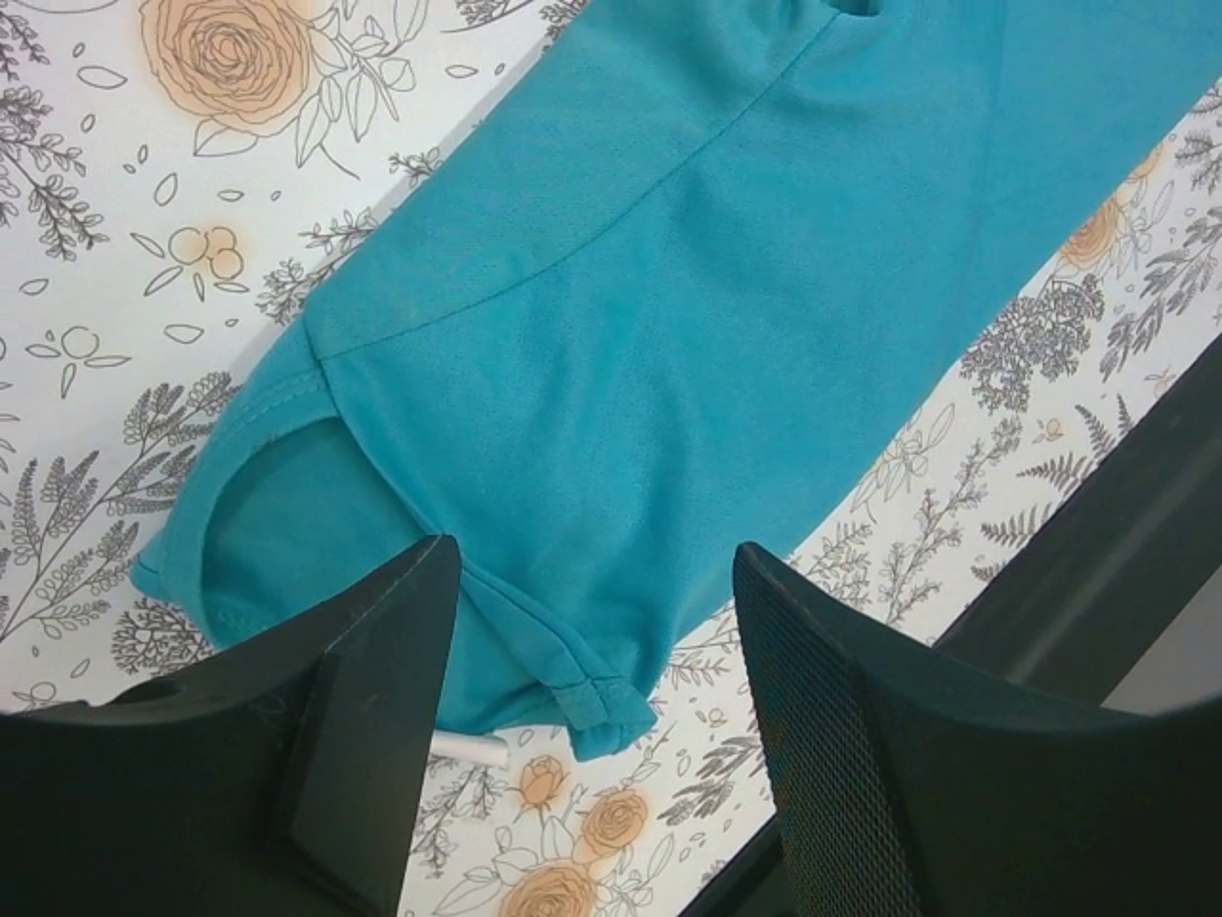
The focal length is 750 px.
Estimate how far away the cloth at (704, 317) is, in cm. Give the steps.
Physical span ≈ 15.6 cm
Endpoints: (485, 126), (870, 461)
Span in pixels = √((870 − 485)² + (461 − 126)²) = 510 px
Distance from the camera = focal length × physical span ÷ span in pixels = 750 × 15.6 ÷ 510 = 22.9 cm
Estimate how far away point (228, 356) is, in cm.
20.4
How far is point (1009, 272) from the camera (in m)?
0.287
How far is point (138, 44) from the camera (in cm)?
18.1
